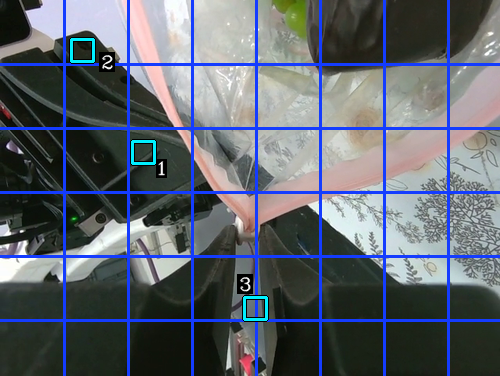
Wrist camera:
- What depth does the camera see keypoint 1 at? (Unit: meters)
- 0.154 meters
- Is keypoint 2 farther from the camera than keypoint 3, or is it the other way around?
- keypoint 3
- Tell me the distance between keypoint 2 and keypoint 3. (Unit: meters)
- 0.570 meters
